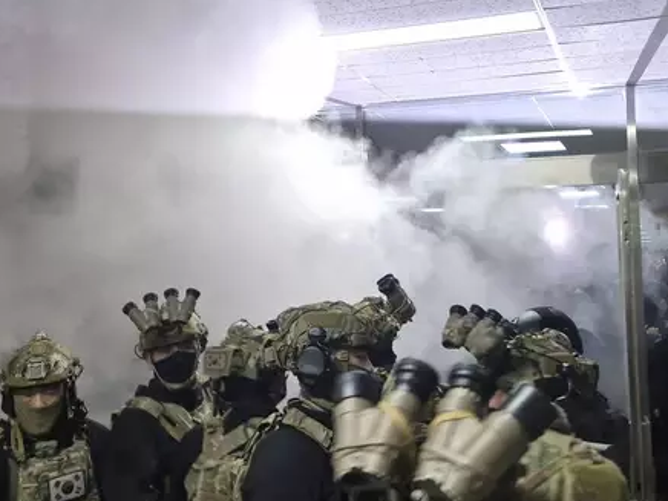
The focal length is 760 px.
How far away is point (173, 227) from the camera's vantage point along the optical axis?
7.09 feet

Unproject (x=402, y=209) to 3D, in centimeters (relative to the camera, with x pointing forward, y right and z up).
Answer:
(212, 19, 11)

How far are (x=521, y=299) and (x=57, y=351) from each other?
123 centimetres

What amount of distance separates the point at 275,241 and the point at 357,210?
0.79 feet

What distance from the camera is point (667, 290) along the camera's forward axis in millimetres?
2355

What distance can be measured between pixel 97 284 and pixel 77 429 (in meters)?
0.43

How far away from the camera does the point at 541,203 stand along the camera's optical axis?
2.23m

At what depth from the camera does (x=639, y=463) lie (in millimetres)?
2261

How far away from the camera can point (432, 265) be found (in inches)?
81.6

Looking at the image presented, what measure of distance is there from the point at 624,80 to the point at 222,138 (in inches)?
48.9

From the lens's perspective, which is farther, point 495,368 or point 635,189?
point 635,189

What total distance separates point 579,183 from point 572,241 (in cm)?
19

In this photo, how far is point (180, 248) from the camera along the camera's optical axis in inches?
84.6

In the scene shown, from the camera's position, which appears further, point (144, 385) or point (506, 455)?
point (144, 385)

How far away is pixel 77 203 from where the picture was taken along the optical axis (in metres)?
2.17

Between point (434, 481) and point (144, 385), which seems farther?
point (144, 385)

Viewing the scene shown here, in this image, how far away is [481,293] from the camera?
2.06m

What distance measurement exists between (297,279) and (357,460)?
0.57 metres

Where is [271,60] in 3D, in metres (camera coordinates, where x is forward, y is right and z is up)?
(2.09, -0.17, 0.52)

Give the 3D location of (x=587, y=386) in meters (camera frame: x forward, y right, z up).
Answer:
(1.95, 0.62, -0.34)

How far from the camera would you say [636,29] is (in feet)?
7.42
